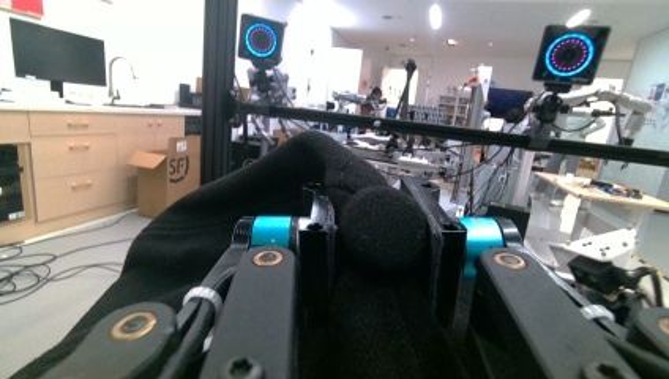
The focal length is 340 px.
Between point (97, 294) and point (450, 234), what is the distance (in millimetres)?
2031

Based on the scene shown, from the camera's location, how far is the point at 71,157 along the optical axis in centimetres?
225.7

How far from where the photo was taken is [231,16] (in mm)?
1156

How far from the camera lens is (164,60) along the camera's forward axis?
3.403 meters

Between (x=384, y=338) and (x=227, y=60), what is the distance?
1.270 m

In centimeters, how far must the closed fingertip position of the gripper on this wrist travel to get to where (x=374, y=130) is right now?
94.6

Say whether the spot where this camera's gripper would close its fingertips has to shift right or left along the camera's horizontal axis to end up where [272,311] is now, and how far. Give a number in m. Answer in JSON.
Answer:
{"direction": "left", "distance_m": 0.020}

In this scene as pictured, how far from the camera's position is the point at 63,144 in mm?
2205

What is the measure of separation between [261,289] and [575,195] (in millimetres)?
2789

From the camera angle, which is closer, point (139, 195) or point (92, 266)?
point (92, 266)

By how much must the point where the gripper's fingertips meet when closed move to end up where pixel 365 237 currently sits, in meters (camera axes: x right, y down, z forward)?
(-0.002, 0.005, -0.026)

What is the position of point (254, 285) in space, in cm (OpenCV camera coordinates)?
(-1.5, 1.8, 6.4)

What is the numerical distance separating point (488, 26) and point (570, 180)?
2.977 m

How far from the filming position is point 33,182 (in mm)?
2086

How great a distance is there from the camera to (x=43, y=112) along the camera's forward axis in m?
2.069

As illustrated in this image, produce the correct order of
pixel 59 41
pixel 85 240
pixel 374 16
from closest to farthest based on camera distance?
pixel 85 240
pixel 59 41
pixel 374 16

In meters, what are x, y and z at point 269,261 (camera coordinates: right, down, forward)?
(-0.014, 0.015, 0.072)

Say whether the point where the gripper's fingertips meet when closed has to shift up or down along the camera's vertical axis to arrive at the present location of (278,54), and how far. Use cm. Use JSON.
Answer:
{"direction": "up", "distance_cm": 42.3}

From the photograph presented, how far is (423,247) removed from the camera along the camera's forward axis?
0.283 feet

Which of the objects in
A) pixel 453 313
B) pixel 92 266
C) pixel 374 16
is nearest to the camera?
pixel 453 313

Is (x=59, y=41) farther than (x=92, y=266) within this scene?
Yes

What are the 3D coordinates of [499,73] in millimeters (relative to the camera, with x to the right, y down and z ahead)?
(2362, -1662, 4886)

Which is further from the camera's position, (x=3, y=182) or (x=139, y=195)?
(x=139, y=195)

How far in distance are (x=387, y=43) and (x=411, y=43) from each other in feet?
1.111

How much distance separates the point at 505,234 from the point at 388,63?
533.7cm

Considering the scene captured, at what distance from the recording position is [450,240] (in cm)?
8.0

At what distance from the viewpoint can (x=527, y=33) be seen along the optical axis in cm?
469.4
